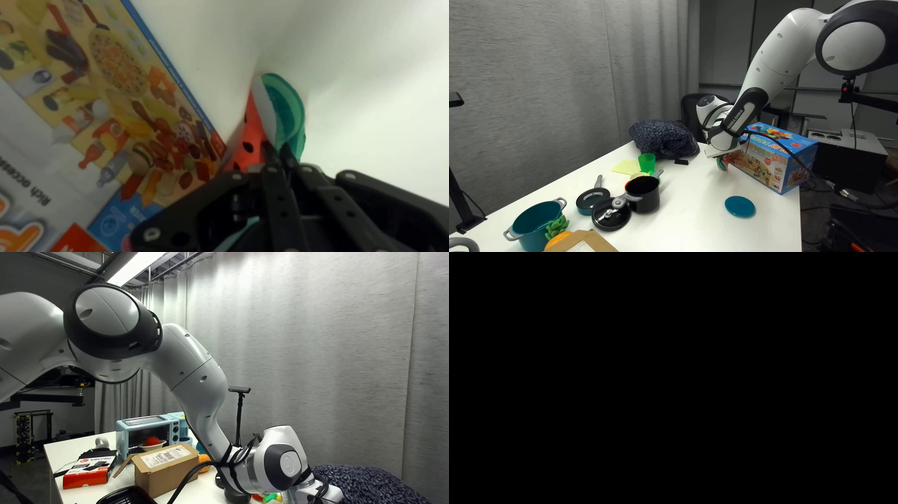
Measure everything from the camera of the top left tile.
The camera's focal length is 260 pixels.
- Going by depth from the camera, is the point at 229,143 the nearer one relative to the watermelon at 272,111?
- No
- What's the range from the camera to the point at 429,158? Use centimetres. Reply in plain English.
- The depth of the point at 429,158 is 18.2 cm.
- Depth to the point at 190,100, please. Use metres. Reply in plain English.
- In camera coordinates, the point at 190,100 has a depth of 0.198 m.
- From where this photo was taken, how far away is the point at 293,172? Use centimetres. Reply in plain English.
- The estimated depth of the point at 293,172 from the camera is 12.9 cm.
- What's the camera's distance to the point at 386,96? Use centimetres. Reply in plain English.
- From where the picture was taken, the point at 386,96 is about 16.3 cm away.
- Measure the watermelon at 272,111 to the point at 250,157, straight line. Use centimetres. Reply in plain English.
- The watermelon at 272,111 and the point at 250,157 are 3.5 cm apart.
